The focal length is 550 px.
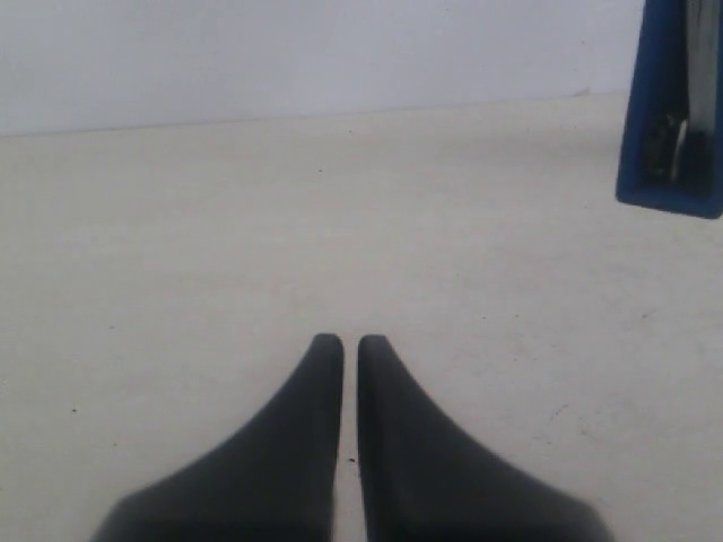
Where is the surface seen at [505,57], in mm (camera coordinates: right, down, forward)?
(167, -216, 639)

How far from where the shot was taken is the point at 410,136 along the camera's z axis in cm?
61.5

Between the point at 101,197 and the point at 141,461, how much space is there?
0.307 m

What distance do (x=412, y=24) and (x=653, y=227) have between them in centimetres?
32.3

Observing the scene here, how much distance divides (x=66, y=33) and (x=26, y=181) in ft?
0.519

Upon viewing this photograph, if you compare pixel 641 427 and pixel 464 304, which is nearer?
pixel 641 427

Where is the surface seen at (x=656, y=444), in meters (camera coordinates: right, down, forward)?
(0.156, 0.104, 0.296)

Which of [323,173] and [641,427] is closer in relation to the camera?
[641,427]

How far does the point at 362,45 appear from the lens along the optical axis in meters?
0.612

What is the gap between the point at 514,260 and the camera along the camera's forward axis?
0.427 meters

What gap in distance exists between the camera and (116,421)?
31.9 centimetres

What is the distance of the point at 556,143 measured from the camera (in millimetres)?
588

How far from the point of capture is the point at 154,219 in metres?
0.492

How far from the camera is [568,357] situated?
0.347m

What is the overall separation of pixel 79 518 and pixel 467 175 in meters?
0.410

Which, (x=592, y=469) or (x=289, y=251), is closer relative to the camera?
(x=592, y=469)

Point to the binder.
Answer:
[667, 113]

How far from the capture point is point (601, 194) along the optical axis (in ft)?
1.644
